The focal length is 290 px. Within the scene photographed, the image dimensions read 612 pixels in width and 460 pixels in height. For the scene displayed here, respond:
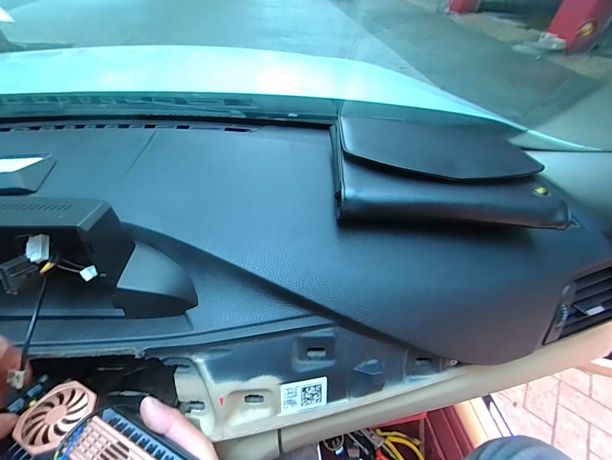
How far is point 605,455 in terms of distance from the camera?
3.580ft

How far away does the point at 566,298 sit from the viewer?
12.69 inches

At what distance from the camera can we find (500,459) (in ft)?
1.435

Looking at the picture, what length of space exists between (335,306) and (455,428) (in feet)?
2.380

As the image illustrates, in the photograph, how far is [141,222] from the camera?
28.1 cm

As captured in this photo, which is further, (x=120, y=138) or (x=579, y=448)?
(x=579, y=448)

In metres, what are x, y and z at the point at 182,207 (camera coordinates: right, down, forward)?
(-0.130, -0.023, 0.302)

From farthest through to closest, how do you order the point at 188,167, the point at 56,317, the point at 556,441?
1. the point at 556,441
2. the point at 188,167
3. the point at 56,317

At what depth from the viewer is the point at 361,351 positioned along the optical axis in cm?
27.9

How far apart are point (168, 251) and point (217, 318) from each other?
84mm

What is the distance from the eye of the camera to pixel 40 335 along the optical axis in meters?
0.234

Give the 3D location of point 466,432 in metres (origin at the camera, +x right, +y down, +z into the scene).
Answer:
(0.397, 0.501, 0.710)

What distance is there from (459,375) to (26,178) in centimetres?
50.8

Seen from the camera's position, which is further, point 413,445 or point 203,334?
point 413,445

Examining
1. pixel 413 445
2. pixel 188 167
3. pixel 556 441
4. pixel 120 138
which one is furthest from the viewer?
pixel 556 441

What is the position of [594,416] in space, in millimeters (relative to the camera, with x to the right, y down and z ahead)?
(1187, 764, 1178)

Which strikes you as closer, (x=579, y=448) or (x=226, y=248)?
(x=226, y=248)

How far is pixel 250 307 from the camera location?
0.261m

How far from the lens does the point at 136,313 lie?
0.252m

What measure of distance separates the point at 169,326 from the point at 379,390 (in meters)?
0.210

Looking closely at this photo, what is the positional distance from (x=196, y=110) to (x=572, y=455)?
169.5 cm

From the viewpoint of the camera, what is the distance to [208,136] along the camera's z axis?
415 mm

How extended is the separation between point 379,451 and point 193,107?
848 mm
